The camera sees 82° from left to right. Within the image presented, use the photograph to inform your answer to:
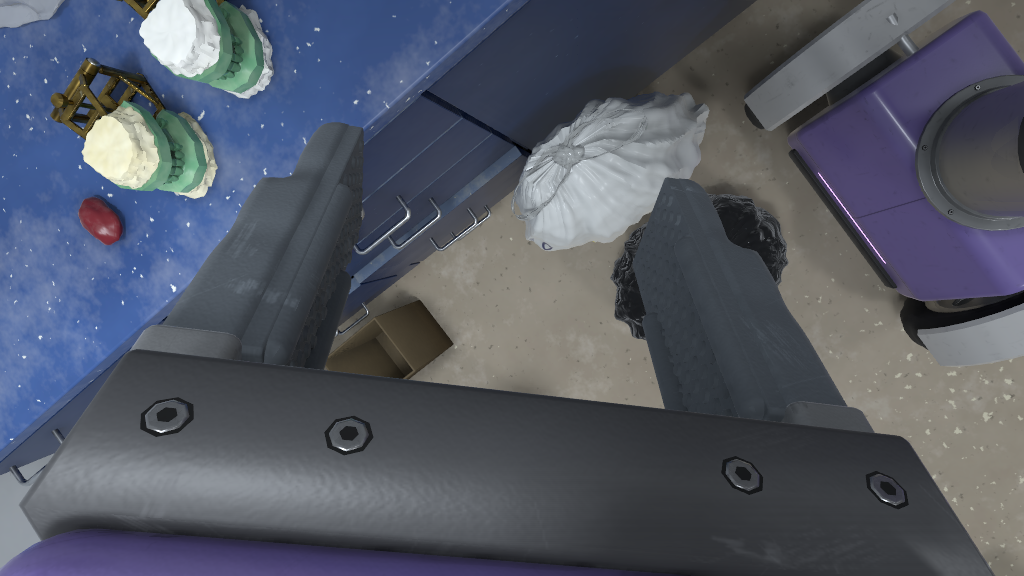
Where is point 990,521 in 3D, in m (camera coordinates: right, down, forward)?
(0.943, 0.460, 1.161)

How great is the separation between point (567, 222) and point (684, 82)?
0.581m

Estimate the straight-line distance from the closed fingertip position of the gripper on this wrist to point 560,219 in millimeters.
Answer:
640

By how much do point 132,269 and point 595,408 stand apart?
61.6 cm

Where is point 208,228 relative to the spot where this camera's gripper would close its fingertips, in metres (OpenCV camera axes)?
(-0.276, -0.032, 0.385)

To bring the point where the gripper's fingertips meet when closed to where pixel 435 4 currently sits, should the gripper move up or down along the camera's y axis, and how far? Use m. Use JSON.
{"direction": "up", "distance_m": 0.203}

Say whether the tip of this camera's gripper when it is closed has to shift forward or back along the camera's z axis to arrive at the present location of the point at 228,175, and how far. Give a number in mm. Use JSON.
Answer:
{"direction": "forward", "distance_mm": 374}

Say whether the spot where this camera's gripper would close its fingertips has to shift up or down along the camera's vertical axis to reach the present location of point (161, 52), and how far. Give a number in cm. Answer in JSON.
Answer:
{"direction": "up", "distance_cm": 15.2}

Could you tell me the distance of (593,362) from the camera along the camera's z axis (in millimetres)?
1290

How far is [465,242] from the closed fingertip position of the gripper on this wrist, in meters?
1.174

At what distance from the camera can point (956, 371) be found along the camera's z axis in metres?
1.141

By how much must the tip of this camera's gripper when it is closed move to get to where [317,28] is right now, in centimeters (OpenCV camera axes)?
(-16.2, -19.4, 34.0)

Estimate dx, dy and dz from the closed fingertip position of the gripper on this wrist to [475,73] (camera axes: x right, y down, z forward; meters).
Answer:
(-0.033, -0.176, 0.393)

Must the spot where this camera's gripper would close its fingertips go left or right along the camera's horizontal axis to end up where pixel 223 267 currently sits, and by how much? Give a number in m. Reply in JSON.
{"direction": "left", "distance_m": 0.044}

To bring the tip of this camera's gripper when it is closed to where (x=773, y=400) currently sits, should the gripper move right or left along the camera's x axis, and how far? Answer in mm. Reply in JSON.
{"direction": "right", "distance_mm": 41}

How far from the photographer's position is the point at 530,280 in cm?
129.8

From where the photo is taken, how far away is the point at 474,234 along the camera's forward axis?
4.304ft

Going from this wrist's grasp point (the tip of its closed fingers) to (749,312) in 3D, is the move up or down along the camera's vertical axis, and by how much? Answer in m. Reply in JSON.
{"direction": "down", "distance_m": 0.027}

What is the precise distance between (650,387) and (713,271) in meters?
1.202

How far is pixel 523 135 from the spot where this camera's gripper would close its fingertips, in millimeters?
744
